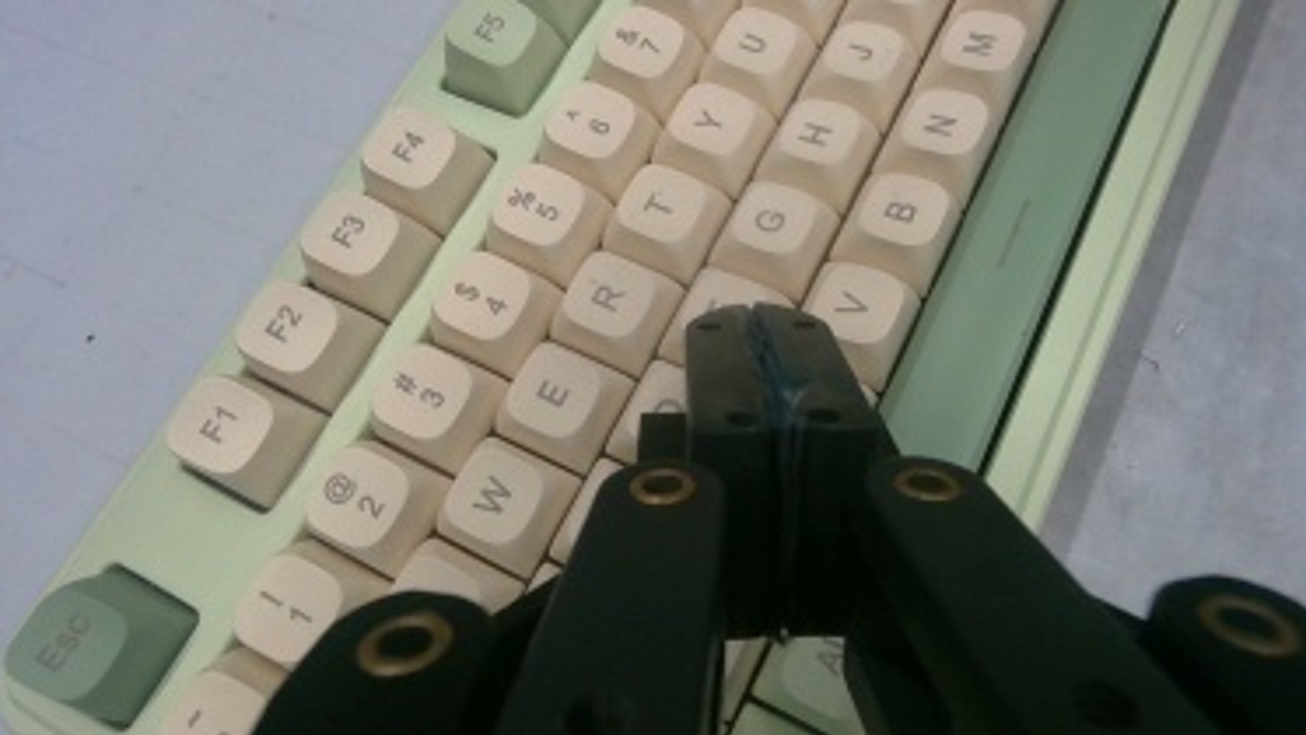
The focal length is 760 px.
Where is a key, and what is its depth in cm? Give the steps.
Location: (243, 428)
Edge pixels: (182, 400), (298, 465)
Span in the image = √((298 - 182)² + (465 - 400)²) = 133 px
Actual span ≈ 2.0 cm
Distance = focal length × actual span / span in the image = 760 × 2.0 / 133 = 11.4 cm
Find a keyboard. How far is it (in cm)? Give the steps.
Location: (884, 166)
Edge pixels: (138, 462), (1192, 116)
Span in the image = √((1192 - 138)² + (462 - 116)²) = 1109 px
Actual span ≈ 19.5 cm
Distance = focal length × actual span / span in the image = 760 × 19.5 / 1109 = 13.4 cm
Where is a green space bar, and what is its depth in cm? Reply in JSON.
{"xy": [975, 330], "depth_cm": 11.8}
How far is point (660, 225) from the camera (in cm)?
12.9
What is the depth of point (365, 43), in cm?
19.9
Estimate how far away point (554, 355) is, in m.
0.124
